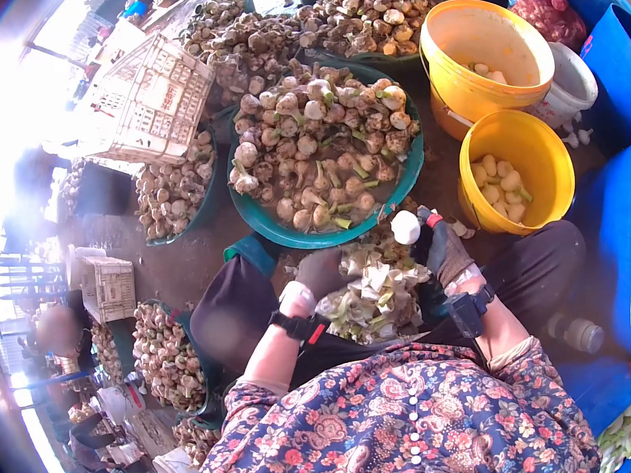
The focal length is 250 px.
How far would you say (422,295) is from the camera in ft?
2.017

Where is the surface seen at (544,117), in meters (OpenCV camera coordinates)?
(0.697, -0.391, 0.462)

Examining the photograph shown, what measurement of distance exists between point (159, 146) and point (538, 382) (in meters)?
0.922

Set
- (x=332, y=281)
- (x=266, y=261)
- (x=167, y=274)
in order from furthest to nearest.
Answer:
(x=167, y=274) > (x=266, y=261) > (x=332, y=281)

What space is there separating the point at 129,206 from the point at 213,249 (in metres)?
0.898

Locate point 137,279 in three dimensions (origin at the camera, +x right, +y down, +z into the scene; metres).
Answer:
(-1.128, 0.251, 1.266)

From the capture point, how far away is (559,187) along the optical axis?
0.346m

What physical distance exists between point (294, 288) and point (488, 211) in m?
0.374

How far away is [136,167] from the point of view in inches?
54.64

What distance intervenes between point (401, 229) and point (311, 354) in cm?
32.7

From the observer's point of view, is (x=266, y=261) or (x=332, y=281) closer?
(x=332, y=281)

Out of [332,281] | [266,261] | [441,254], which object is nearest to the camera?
[441,254]

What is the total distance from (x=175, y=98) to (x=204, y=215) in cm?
51.8

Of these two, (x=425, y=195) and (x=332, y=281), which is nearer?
(x=332, y=281)

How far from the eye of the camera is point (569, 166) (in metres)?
0.299

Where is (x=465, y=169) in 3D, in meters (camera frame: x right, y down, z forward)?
(0.285, -0.133, 0.405)

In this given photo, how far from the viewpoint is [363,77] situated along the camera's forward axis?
1.856 ft

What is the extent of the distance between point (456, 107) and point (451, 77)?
12.9 centimetres

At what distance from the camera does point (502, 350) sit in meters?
0.259

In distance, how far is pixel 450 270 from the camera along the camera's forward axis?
330 millimetres

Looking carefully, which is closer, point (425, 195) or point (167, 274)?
point (425, 195)

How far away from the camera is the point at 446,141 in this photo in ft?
2.069

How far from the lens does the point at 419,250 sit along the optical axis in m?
0.397
